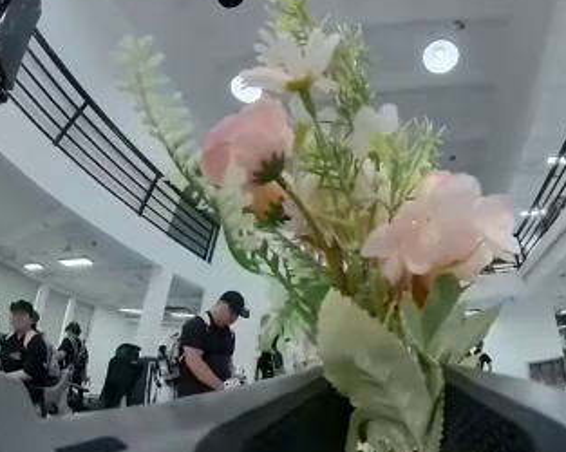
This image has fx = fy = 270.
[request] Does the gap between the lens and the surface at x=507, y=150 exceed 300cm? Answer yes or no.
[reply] Yes
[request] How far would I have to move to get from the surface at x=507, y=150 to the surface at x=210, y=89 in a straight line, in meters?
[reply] 6.471m
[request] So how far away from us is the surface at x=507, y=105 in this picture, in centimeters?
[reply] 381.3cm
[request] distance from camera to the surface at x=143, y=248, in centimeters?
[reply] 405.5cm
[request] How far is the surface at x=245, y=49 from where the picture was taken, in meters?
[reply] 4.747m
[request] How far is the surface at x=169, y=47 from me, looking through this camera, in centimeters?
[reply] 495.6cm
